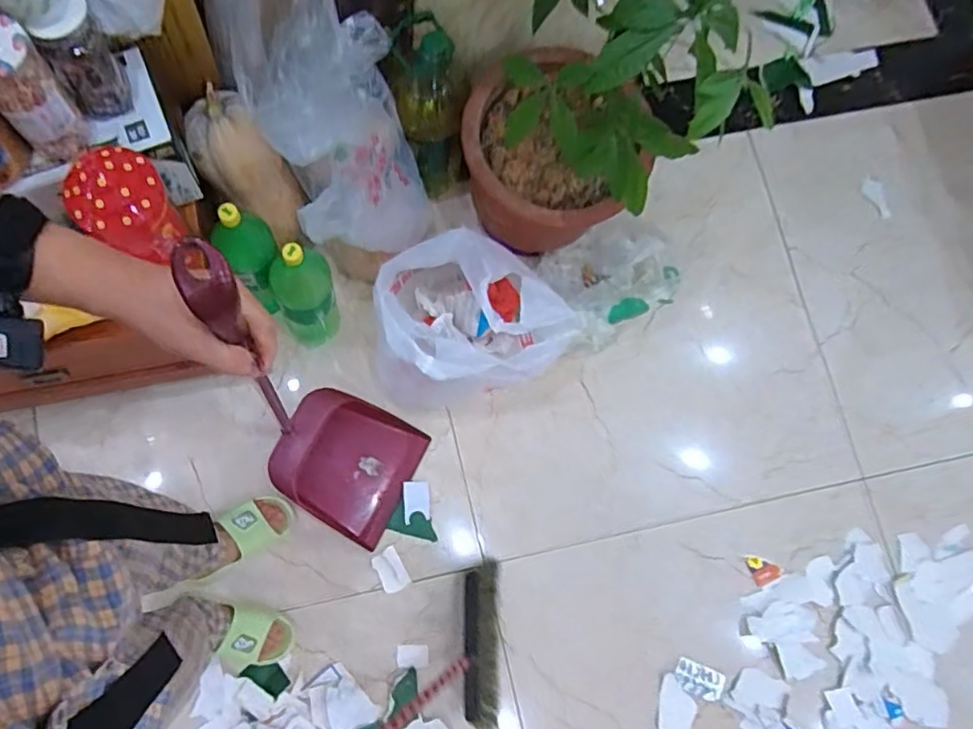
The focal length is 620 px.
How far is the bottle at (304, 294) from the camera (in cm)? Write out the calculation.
Opposite edges: (293, 242), (314, 346)
True size ≈ 19.0 cm
Apparent size = √((314 - 293)² + (346 - 242)²) = 106 px
Distance = focal length · true size / apparent size = 620 · 19.0 / 106 = 111.1 cm
